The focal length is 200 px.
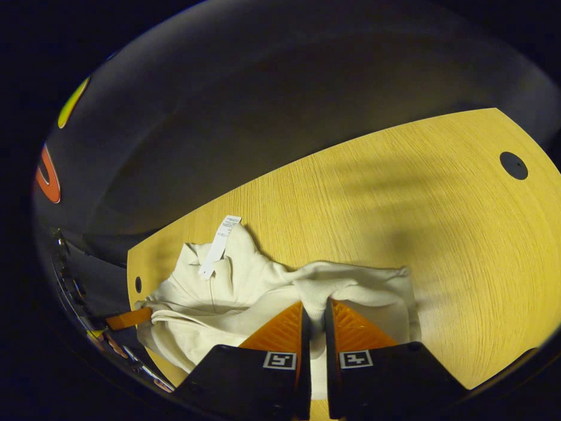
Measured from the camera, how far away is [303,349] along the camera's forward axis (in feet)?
0.242

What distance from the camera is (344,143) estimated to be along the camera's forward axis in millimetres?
277

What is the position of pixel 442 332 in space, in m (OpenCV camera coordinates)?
(0.158, 0.147, 0.102)

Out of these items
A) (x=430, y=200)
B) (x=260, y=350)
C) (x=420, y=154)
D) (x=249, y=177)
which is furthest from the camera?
(x=249, y=177)

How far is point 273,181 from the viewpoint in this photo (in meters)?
0.308

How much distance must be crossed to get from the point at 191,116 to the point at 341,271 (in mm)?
281

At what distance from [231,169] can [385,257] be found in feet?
0.894

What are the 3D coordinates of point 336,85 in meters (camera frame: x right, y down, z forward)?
(0.061, -0.180, 0.186)

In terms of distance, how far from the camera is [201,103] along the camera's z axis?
189 millimetres

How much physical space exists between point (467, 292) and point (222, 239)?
1.114 feet

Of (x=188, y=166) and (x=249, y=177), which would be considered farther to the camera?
(x=249, y=177)

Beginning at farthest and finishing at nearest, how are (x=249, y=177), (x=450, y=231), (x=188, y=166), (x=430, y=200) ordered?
1. (x=249, y=177)
2. (x=188, y=166)
3. (x=430, y=200)
4. (x=450, y=231)

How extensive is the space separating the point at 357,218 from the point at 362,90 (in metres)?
0.196

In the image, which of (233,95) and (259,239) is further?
(259,239)

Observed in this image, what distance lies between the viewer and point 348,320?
0.095m

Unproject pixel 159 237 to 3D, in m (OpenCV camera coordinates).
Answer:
(-0.321, 0.074, 0.423)

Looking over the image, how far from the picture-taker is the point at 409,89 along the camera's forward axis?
177mm

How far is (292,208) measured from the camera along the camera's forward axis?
26.7 centimetres

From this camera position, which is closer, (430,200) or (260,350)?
(260,350)

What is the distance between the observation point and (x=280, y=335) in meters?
0.087

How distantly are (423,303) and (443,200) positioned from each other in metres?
0.139

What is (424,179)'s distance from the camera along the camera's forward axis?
190 millimetres

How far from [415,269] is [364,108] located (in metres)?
0.250
